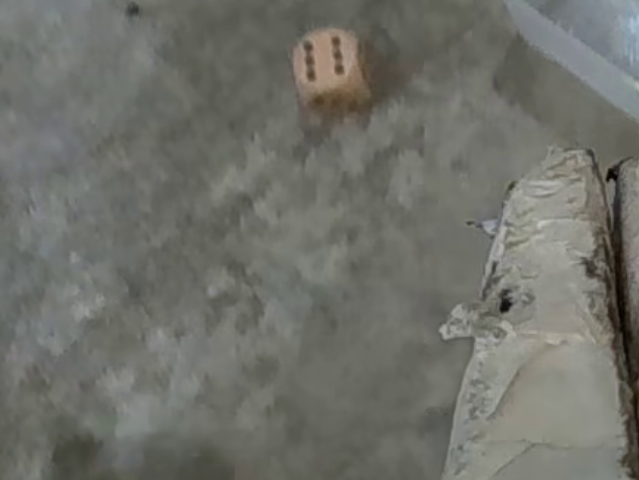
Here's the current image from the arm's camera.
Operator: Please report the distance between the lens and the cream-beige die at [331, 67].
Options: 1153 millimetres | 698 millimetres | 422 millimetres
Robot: 698 millimetres
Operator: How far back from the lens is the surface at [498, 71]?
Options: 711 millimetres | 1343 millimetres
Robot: 711 millimetres
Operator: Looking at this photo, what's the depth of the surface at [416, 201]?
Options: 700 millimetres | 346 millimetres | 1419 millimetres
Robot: 700 millimetres
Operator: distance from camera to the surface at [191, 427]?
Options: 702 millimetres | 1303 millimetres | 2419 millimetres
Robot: 702 millimetres
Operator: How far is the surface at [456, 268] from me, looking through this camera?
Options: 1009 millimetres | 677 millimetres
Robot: 677 millimetres
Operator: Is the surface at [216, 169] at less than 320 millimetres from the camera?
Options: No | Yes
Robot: No
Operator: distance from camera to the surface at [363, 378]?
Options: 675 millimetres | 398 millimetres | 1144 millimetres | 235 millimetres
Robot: 675 millimetres
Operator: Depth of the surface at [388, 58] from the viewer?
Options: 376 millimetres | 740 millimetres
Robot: 740 millimetres
